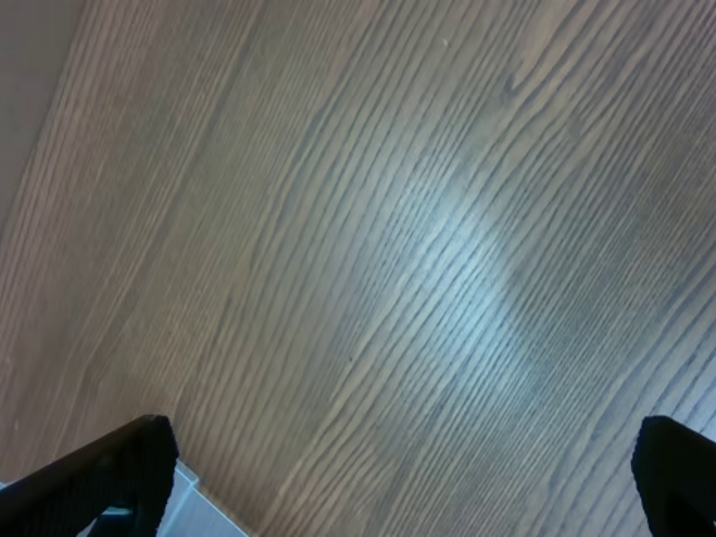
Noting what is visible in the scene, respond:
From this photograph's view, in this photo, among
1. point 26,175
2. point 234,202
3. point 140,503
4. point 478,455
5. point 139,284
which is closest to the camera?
point 140,503

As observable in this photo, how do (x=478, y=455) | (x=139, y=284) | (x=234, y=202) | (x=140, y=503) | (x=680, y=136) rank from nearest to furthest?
(x=140, y=503), (x=680, y=136), (x=478, y=455), (x=234, y=202), (x=139, y=284)

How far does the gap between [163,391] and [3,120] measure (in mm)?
282

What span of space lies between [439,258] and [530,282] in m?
0.065

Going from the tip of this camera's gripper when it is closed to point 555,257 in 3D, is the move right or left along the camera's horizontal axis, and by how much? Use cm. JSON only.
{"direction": "right", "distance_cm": 12.6}

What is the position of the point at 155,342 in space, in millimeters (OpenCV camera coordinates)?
(-178, 65, 444)

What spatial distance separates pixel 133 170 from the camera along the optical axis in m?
0.441

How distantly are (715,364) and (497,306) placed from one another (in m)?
0.139

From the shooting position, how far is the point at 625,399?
0.305m

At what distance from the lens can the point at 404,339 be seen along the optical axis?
0.359m

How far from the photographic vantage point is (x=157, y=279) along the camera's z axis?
17.26 inches

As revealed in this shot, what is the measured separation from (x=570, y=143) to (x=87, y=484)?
316mm

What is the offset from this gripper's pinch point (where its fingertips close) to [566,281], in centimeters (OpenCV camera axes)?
(13.2, -2.6, 22.0)

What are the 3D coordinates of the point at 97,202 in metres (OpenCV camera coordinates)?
(-0.235, -0.061, 0.458)

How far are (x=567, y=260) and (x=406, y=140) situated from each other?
0.141 m

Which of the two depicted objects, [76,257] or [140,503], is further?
[76,257]

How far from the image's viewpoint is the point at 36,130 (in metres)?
0.477

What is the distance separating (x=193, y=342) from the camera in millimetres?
429

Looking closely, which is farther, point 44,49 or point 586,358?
point 44,49

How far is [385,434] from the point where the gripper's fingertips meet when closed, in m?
0.290

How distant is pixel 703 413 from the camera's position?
0.949 ft

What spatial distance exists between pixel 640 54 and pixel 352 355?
11.23 inches

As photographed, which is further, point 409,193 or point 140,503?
point 409,193

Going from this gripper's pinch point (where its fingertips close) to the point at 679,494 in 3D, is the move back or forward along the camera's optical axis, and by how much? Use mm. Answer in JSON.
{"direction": "back", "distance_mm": 20}

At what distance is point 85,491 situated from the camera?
0.075 meters

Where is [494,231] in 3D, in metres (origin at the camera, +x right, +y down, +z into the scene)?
(0.095, -0.025, 0.330)

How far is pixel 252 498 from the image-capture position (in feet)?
1.369
